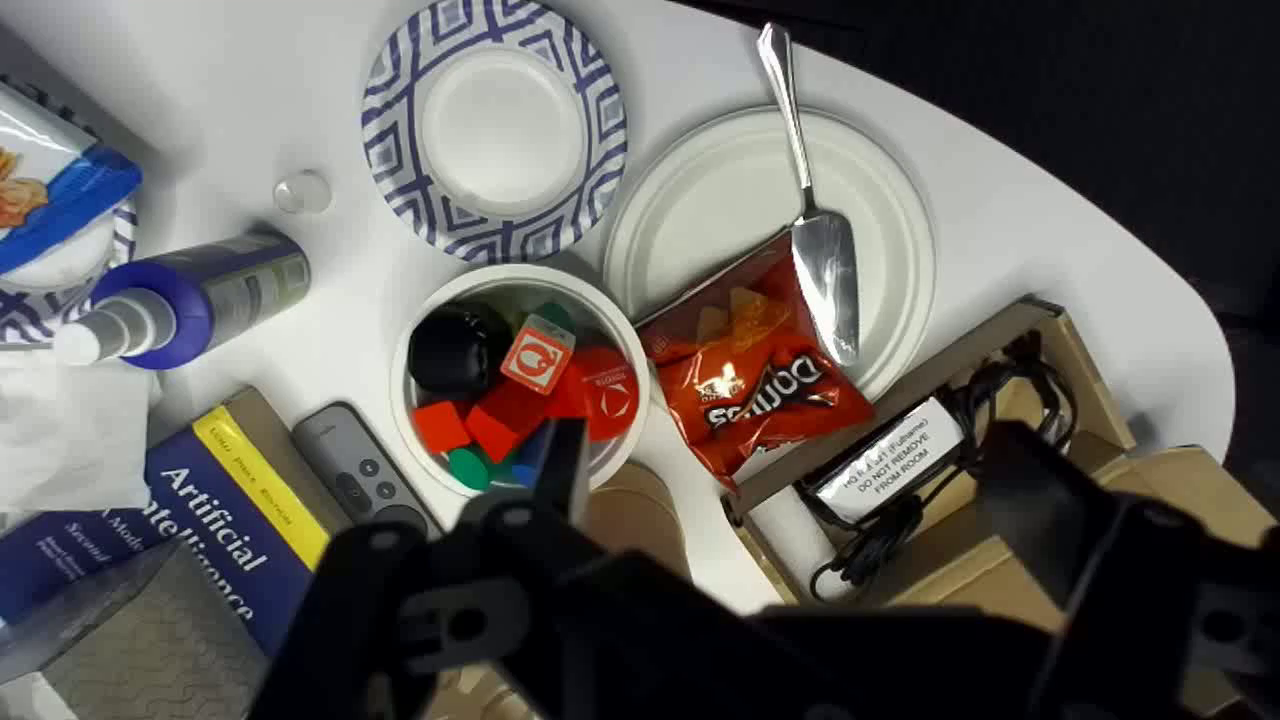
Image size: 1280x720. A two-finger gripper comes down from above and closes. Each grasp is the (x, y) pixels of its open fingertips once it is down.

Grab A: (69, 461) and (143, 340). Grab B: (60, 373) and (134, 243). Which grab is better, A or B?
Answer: B

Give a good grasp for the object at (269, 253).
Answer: [[110, 243], [148, 401]]

